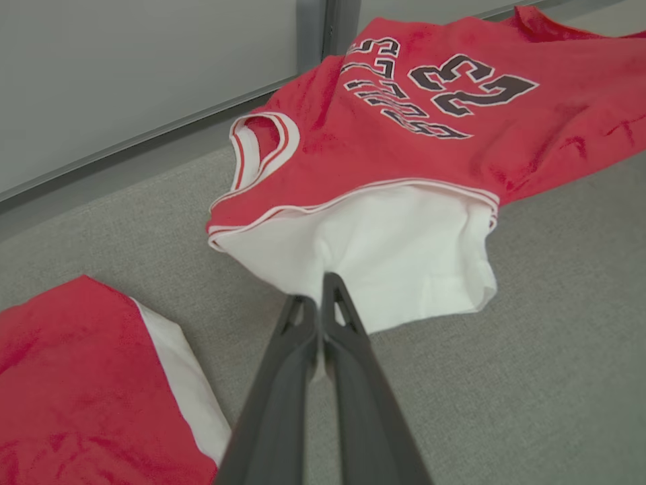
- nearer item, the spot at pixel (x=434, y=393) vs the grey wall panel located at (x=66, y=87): the spot at pixel (x=434, y=393)
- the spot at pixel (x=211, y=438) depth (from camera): 8.0 inches
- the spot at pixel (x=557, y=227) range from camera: 11.2 inches
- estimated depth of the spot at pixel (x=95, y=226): 9.9 inches
